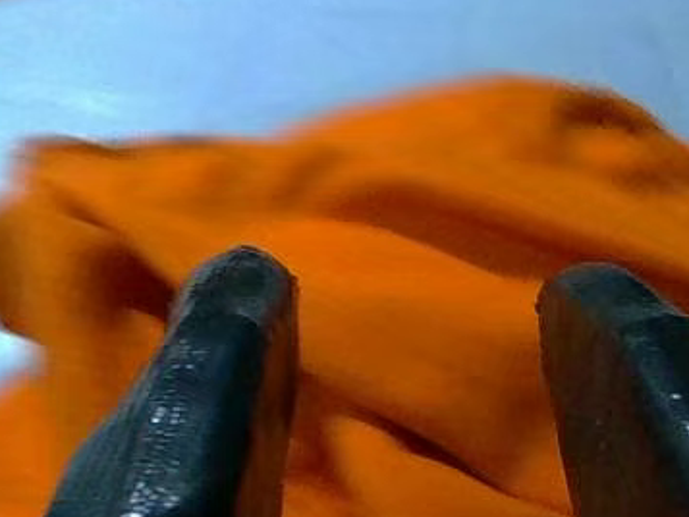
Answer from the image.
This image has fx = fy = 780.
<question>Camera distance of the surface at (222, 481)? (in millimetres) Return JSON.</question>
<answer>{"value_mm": 61}</answer>
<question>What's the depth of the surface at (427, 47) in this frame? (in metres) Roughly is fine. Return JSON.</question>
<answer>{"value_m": 0.41}</answer>
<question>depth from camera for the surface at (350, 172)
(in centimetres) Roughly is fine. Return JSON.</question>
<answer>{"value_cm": 17}</answer>
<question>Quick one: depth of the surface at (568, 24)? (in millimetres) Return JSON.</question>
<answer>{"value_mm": 447}</answer>
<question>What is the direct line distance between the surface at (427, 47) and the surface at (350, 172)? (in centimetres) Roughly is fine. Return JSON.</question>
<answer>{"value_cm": 26}</answer>
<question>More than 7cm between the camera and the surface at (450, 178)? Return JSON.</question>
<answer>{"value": true}</answer>
